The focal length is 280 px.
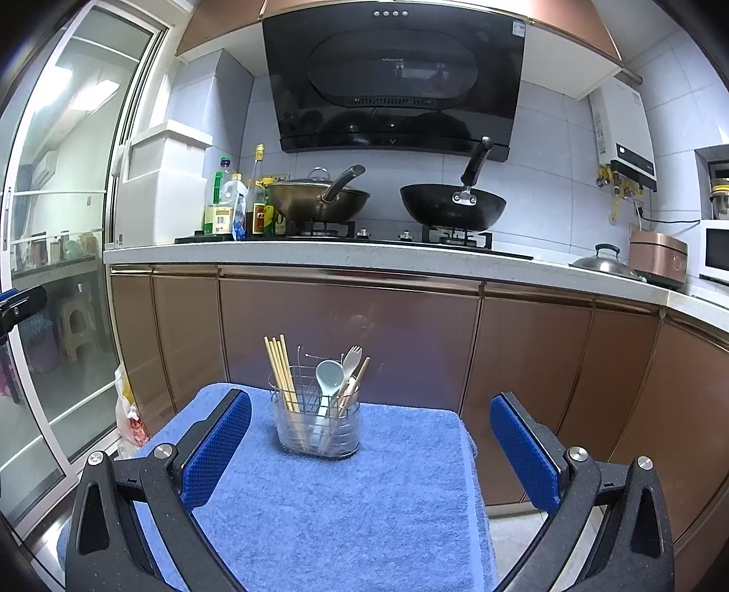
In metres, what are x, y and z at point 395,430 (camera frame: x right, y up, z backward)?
(0.047, -0.228, -0.499)

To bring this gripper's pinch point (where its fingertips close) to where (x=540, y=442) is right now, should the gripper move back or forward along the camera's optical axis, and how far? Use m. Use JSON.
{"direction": "back", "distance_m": 0.058}

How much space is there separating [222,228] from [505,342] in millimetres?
815

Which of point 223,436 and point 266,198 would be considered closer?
point 223,436

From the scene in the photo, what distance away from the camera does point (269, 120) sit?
0.97 metres

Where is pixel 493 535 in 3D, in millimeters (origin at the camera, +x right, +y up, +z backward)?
(403, -741, -632)

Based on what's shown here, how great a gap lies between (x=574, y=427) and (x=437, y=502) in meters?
0.50

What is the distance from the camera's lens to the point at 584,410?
0.54m

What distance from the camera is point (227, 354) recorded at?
1.986ft

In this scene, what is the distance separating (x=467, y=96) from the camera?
696 mm

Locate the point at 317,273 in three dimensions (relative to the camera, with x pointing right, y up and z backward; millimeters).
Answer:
(-103, 72, -530)

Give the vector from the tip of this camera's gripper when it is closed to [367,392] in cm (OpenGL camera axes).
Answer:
(-0.9, -13.9, -45.5)

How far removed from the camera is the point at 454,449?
44.2 cm

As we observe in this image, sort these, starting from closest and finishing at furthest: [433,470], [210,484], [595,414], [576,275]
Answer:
[210,484] < [433,470] < [576,275] < [595,414]

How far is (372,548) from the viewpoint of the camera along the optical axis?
0.25 m

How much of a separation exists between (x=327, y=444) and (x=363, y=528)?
0.507ft

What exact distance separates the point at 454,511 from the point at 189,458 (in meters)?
0.38

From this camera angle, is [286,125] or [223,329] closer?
[223,329]

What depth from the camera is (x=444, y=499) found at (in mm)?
333

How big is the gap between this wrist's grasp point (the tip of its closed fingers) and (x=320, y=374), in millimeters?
317

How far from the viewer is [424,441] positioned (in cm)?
46.7

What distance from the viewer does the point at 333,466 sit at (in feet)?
1.31

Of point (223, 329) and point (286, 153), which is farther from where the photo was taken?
point (286, 153)

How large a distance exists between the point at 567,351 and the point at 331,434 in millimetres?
518

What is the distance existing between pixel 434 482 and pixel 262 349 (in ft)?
1.46

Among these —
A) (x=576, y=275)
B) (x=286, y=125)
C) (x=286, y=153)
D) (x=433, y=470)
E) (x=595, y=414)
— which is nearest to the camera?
(x=433, y=470)

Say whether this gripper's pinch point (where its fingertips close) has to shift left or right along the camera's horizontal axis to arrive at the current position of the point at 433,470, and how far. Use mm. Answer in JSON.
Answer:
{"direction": "right", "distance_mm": 100}
